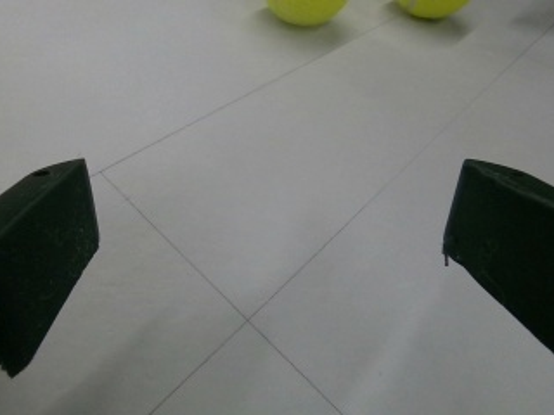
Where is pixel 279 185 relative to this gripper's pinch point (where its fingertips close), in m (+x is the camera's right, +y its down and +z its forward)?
(0.005, -0.005, 0.062)

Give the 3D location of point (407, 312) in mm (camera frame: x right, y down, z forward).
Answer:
(47, 38, 141)

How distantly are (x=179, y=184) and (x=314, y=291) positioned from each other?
7.2 centimetres

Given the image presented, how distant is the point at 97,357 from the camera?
0.109 metres

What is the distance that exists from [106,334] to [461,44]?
12.41 inches

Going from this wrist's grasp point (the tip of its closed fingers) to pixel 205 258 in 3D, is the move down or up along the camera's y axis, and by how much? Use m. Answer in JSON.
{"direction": "down", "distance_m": 0.024}

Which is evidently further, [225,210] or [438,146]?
[438,146]

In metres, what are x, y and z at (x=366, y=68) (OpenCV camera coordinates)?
(0.058, -0.091, 0.251)

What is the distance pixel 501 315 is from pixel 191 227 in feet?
0.404

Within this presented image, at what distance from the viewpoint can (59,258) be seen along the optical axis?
0.075m

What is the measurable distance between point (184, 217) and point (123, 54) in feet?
0.414

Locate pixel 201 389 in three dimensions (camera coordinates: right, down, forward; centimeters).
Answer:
(-2.2, 5.4, 11.0)

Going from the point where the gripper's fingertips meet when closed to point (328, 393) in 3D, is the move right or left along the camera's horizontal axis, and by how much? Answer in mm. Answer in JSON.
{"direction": "right", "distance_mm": 20}

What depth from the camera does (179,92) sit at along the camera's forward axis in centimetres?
19.9

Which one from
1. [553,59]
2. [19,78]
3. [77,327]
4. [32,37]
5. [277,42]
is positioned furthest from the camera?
[553,59]

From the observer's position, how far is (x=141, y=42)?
225 mm

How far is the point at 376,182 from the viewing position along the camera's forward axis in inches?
7.19

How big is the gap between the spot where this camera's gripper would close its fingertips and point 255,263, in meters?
0.042

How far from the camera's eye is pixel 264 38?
9.94 inches

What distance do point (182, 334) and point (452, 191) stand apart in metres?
0.143

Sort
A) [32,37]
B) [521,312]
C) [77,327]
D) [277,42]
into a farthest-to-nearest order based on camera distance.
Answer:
1. [277,42]
2. [32,37]
3. [77,327]
4. [521,312]

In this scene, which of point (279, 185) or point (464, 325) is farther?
point (279, 185)

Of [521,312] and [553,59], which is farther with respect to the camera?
[553,59]

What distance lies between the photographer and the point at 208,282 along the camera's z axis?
0.132 m

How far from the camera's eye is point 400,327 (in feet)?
0.447

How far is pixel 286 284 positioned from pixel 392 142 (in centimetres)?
10.8

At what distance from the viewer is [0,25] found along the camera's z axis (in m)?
0.211
